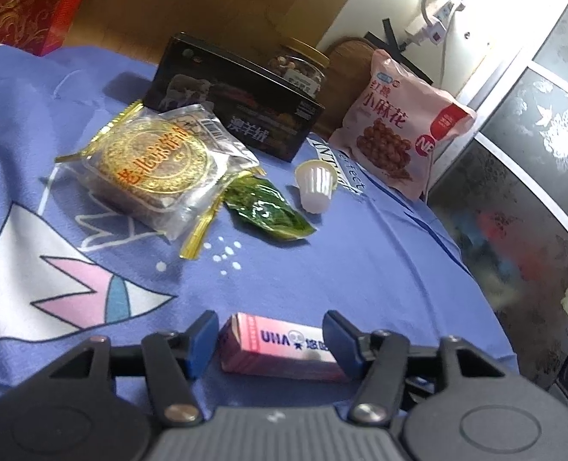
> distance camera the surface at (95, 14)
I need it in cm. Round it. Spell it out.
thirty-six centimetres
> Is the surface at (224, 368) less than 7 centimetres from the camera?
no
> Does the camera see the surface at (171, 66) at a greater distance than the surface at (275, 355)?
yes
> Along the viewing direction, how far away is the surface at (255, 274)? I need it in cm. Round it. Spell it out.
twenty-one centimetres
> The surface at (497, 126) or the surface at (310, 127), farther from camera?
the surface at (497, 126)
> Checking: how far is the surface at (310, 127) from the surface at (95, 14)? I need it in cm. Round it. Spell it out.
forty centimetres
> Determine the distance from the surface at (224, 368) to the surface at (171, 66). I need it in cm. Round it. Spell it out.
thirty centimetres
